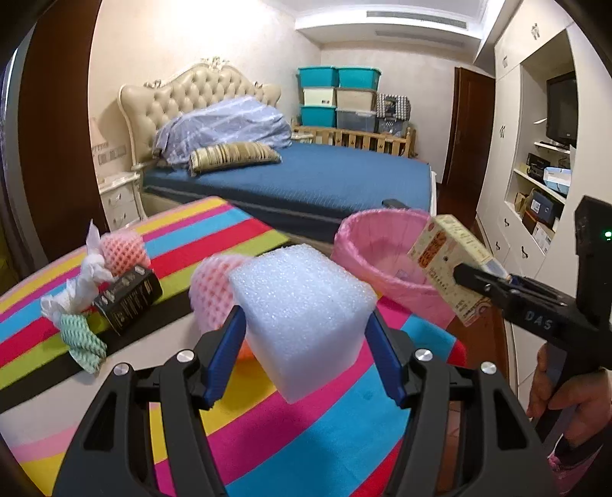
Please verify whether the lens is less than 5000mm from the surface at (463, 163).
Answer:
Yes.
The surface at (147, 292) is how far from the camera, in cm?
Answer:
Its depth is about 23.1cm.
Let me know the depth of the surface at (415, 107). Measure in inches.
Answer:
Roughly 120.2in.
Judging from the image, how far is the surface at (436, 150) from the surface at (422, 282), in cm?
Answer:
Just about 377.0cm.
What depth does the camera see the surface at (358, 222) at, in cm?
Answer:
About 41.4cm.
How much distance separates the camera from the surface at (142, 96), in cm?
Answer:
Somewhere near 122.6cm.
